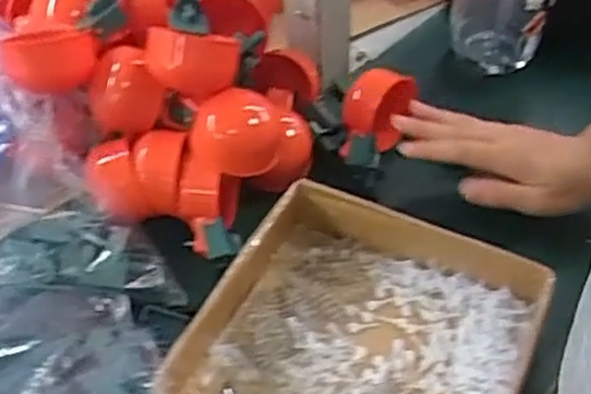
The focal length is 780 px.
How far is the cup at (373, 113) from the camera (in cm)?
60.8
